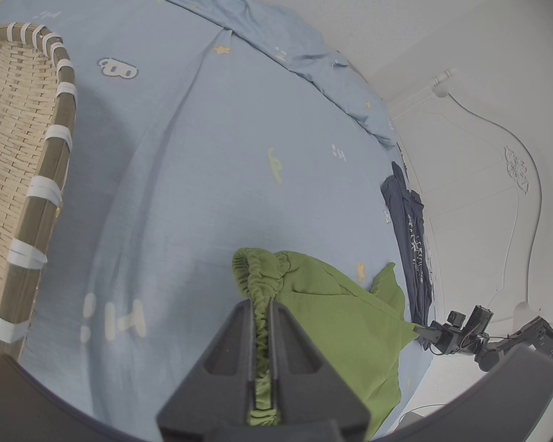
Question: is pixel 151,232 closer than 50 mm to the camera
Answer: no

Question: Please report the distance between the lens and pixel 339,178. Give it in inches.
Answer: 13.4

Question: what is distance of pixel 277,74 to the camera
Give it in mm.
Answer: 328

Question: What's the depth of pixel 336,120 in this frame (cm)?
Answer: 43.9

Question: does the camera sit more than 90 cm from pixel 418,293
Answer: no

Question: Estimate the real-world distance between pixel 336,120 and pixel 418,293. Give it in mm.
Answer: 562

